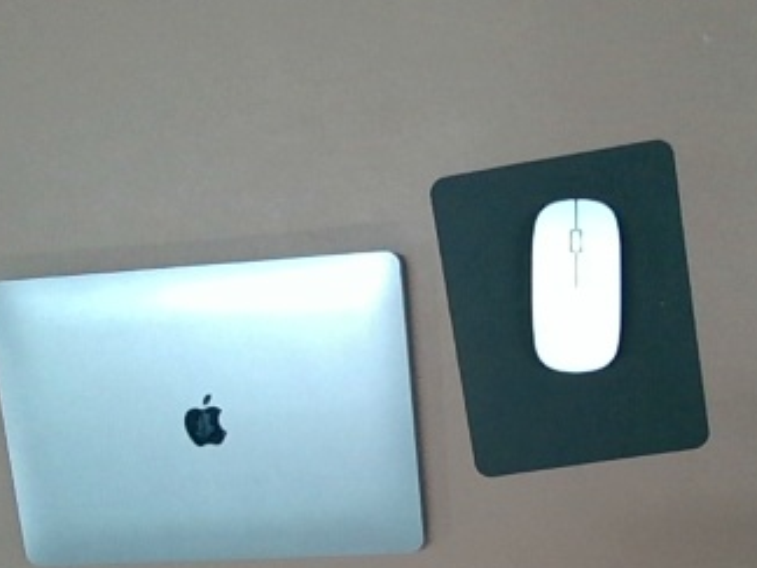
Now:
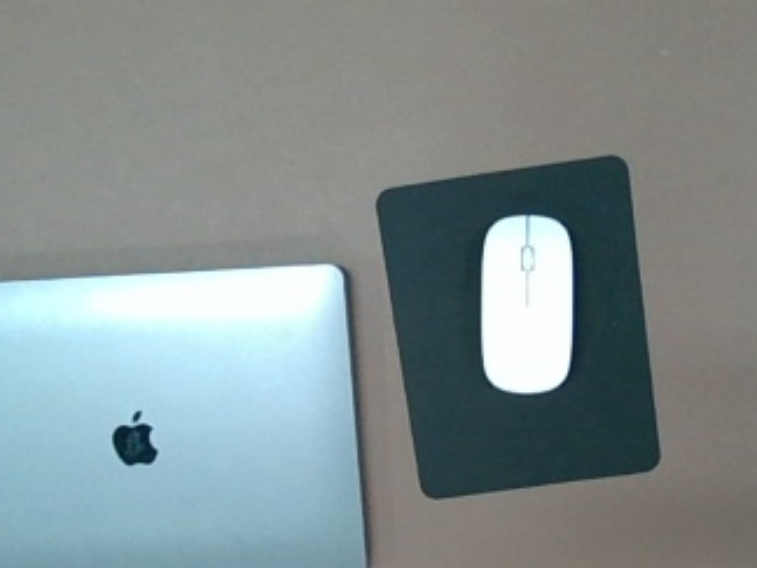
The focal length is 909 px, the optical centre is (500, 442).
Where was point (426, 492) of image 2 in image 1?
[480, 469]
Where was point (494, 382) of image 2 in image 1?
[545, 361]
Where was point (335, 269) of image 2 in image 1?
[392, 256]
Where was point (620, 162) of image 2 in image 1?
[665, 146]
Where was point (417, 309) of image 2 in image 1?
[470, 293]
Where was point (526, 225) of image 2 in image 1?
[575, 209]
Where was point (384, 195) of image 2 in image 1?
[438, 183]
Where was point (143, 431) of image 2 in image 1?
[213, 413]
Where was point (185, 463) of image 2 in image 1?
[252, 444]
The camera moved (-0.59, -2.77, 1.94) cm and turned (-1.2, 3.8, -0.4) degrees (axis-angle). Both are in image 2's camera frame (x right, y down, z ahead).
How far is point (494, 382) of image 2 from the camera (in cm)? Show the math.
Match in image 1: (545, 361)
Lens distortion: small
Without the rotation = (545, 361) rotated by (1.2, -3.8, 0.4) degrees = (485, 342)
Parallax in y = 342 - 382 = -40 px
Pixels from centre = 342 - 442 = -100 px
Depth = (focal length · move down - pixels from centre · move ahead) / parallax = (909 · (-2.77) - (-100) · 1.94) / (-40) = (-2517.93 - (-194)) / (-40) = -2323.93 / (-40) = 58.1 cm
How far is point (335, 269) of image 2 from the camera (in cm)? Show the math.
Match in image 1: (392, 256)
Lens distortion: small
Without the rotation = (392, 256) rotated by (1.2, -3.8, 0.4) degrees = (331, 233)
Parallax in y = 233 - 269 = -36 px
Pixels from centre = 233 - 442 = -209 px
Depth = (focal length · move down - pixels from centre · move ahead) / parallax = (909 · (-2.77) - (-209) · 1.94) / (-36) = (-2517.93 - (-405.46)) / (-36) = -2112.47 / (-36) = 58.7 cm
